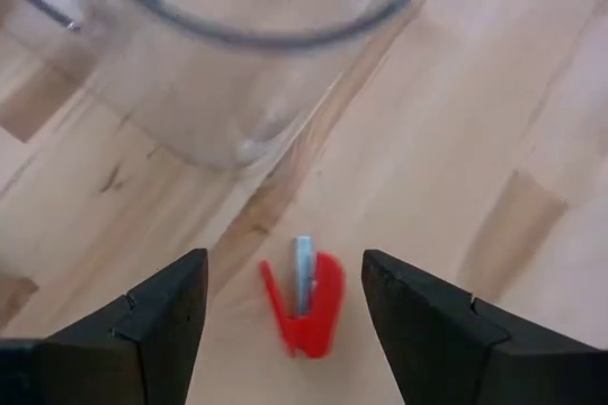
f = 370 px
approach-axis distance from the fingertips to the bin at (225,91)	93 mm
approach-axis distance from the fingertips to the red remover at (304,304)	37 mm
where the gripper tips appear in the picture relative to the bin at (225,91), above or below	Below
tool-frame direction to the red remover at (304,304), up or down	Down
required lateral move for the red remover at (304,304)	Right
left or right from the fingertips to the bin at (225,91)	Left
